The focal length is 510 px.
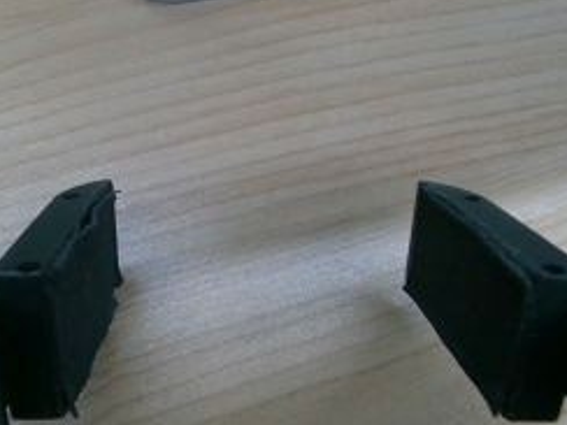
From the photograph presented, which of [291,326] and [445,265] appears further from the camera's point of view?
[291,326]

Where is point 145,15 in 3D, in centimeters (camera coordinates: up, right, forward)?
(6.1, -4.3, 14.9)

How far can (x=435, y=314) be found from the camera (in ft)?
0.310

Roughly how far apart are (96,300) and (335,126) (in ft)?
0.271

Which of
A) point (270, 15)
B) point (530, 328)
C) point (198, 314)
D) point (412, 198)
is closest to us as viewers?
point (530, 328)

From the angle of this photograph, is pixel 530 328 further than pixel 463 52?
No

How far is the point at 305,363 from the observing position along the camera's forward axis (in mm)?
106

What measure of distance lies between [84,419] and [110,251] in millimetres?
34

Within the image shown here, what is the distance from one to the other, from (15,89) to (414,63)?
0.115m

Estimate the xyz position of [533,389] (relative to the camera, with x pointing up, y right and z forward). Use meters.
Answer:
(-0.024, 0.033, 0.074)

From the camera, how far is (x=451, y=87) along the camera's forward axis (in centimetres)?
15.1

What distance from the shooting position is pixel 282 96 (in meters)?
0.141

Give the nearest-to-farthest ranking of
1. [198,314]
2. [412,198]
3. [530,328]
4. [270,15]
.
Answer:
[530,328] < [198,314] < [412,198] < [270,15]

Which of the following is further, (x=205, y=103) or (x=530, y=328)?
(x=205, y=103)

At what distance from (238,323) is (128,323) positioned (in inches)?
0.90

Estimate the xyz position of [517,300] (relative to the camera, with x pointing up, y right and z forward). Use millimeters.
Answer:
(-12, 30, 72)

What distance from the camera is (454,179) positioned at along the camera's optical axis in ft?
0.442

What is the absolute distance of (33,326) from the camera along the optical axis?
0.063 meters

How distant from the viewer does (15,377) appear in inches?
2.57

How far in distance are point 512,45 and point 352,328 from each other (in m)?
0.109

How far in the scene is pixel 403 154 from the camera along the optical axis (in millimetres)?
137

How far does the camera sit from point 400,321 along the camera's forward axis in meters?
0.114

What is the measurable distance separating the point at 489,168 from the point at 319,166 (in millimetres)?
44
